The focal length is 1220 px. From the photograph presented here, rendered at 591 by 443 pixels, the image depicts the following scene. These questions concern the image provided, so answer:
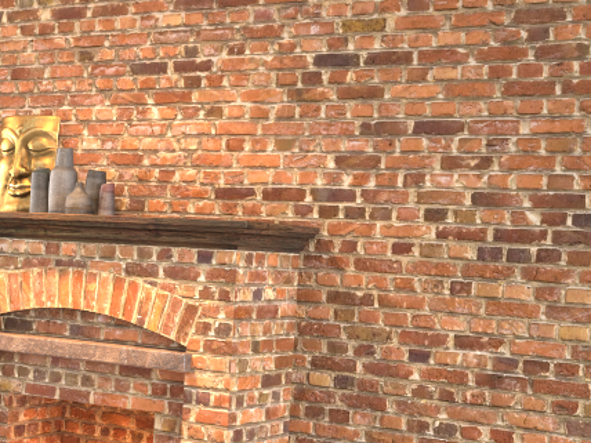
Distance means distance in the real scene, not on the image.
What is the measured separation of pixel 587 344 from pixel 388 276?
0.93m

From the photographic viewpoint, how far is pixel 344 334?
5.56 m

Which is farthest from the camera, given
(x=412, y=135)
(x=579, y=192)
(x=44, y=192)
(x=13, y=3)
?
(x=13, y=3)

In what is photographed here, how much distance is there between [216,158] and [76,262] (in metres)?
0.86

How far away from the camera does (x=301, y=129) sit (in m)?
5.72

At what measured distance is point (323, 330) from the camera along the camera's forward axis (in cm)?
561

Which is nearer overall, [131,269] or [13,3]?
[131,269]

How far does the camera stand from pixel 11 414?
5.96 metres

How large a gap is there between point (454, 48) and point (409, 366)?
1386 mm

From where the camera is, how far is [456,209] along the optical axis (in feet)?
17.5

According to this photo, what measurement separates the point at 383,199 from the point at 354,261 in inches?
12.2

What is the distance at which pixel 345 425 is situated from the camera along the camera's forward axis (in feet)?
18.1

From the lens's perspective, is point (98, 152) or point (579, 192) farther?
point (98, 152)

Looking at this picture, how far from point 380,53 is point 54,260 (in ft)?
5.82

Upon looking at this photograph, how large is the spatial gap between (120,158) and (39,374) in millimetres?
1183

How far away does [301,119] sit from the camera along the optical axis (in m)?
5.72

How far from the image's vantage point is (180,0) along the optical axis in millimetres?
6094

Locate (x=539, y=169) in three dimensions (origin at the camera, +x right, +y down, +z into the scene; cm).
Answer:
(100, -21, 516)

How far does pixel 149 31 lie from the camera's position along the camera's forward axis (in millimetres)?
6174

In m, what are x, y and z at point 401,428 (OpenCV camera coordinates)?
(0.47, 0.92, 5.39)

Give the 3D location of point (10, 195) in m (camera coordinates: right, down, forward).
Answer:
(-1.52, -0.14, 6.48)

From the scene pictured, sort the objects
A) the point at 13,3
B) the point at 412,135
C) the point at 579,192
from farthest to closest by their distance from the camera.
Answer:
the point at 13,3
the point at 412,135
the point at 579,192

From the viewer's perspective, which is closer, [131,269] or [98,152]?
[131,269]
